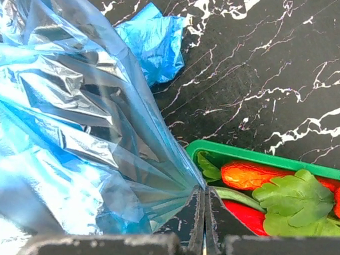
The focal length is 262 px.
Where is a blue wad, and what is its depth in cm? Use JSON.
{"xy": [153, 43], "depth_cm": 33.1}
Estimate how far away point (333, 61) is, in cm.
36.5
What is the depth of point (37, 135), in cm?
14.4
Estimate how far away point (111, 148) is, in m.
0.146
